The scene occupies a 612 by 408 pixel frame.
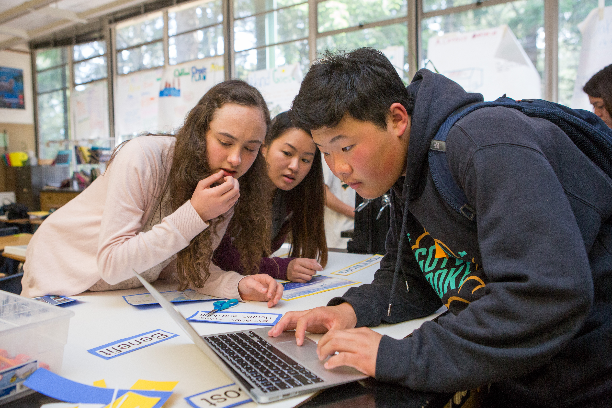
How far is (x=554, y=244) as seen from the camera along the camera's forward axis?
598 millimetres

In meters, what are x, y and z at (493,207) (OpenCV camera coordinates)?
(0.28, 0.01, 0.65)

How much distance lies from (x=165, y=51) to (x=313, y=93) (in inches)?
234

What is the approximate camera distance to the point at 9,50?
7.79m

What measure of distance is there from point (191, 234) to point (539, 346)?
80cm

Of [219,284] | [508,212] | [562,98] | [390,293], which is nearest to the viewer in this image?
[508,212]

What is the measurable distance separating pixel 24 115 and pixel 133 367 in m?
8.96

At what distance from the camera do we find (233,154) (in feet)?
3.94

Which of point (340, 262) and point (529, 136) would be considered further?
point (340, 262)

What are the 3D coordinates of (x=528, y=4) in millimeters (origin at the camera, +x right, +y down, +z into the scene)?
(1920, -1724, 3721)

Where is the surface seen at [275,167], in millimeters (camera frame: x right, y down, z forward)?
(-126, -149, 1762)

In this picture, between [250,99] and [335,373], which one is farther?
[250,99]

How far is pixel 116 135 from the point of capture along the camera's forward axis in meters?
6.80

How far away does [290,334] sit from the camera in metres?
0.88

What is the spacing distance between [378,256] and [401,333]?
91 centimetres

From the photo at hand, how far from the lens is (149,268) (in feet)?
3.87

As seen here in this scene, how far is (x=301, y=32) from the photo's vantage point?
5.11m

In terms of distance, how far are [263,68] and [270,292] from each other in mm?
4644

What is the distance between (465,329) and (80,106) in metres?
8.04

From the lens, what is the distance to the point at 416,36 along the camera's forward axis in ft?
14.3

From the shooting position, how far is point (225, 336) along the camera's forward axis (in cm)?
85

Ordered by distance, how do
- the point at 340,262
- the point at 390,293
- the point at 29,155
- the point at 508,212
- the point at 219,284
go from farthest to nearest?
the point at 29,155
the point at 340,262
the point at 219,284
the point at 390,293
the point at 508,212
